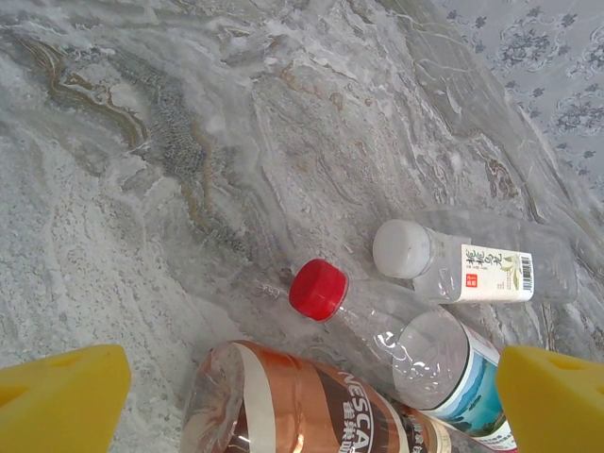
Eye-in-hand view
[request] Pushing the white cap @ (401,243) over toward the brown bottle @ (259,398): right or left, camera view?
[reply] Left
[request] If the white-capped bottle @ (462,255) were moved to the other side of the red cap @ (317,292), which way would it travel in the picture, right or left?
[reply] Left
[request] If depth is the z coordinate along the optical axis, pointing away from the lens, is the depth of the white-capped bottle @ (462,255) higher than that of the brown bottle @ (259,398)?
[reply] Yes
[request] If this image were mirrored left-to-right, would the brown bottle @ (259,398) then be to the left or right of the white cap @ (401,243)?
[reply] Right
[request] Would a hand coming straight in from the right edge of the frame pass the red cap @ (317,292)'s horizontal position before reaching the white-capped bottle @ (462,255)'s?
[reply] No
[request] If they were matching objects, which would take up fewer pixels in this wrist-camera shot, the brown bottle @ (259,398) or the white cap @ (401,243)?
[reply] The white cap
